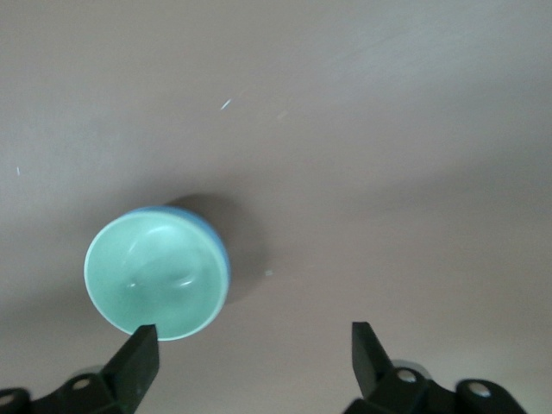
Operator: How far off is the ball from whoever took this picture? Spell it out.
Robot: not in frame
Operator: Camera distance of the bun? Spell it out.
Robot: not in frame
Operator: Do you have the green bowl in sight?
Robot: yes
